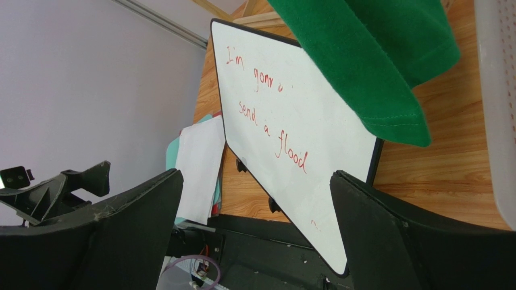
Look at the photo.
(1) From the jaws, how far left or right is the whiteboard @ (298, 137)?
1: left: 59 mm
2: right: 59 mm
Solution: 2
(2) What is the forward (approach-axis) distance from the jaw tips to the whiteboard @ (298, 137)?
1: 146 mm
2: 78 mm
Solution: 1
